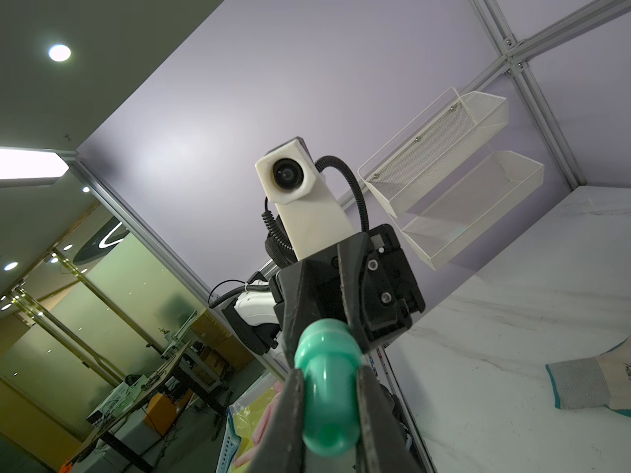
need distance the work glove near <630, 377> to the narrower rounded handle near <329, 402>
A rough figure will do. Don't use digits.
Fifty-six centimetres

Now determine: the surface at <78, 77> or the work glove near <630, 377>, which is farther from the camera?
The surface at <78, 77>

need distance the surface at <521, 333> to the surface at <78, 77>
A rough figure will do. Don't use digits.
Two hundred seventy-eight centimetres

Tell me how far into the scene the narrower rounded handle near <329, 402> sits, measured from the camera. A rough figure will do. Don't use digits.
Eight centimetres

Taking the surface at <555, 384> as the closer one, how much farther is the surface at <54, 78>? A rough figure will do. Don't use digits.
One hundred thirty-nine centimetres

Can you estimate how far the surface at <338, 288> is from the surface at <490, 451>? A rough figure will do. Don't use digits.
Forty-eight centimetres

